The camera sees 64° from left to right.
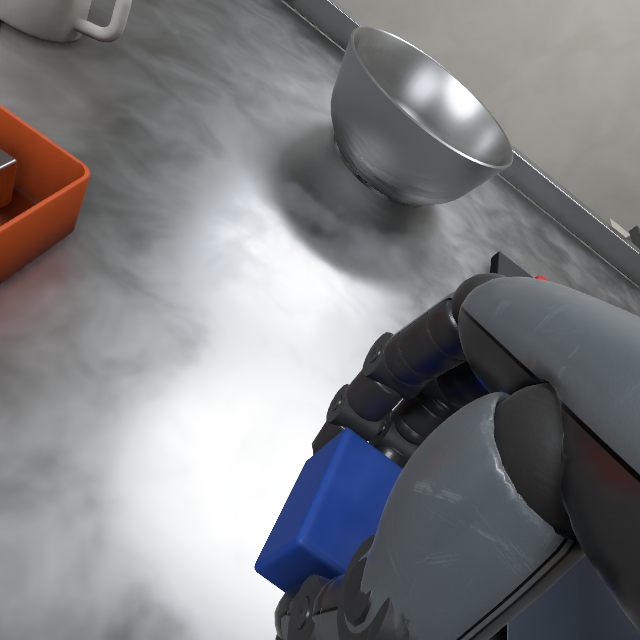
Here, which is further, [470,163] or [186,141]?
[470,163]

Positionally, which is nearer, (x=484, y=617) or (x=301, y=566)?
(x=484, y=617)

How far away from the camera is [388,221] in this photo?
54.5 cm

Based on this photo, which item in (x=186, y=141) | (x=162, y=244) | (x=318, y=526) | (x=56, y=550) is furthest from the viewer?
(x=186, y=141)

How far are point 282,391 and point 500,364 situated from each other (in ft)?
0.82

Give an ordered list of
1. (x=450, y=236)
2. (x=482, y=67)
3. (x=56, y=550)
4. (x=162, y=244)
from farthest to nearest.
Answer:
1. (x=482, y=67)
2. (x=450, y=236)
3. (x=162, y=244)
4. (x=56, y=550)

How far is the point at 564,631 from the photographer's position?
0.28 metres

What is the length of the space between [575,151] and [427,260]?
3.20 meters

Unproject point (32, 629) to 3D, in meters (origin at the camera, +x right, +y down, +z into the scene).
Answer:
(-0.114, 0.123, 0.203)

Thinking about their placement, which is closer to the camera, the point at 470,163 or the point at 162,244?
the point at 162,244

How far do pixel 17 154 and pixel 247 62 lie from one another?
362mm

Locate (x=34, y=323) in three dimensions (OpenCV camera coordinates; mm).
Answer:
(-154, 2, 276)

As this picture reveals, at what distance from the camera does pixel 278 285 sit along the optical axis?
0.40 metres

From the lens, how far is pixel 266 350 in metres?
0.35

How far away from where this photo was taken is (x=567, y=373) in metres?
0.08

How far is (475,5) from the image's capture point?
2.90m

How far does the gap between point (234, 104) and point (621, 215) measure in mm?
3529

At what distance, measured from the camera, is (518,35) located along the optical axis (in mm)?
2921

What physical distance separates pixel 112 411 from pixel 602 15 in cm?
342.0

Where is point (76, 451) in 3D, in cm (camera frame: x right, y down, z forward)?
(-11.9, 6.4, 25.0)

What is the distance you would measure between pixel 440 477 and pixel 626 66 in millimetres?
3556

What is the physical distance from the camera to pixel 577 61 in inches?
114.65

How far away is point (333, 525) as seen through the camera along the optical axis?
14.6 cm
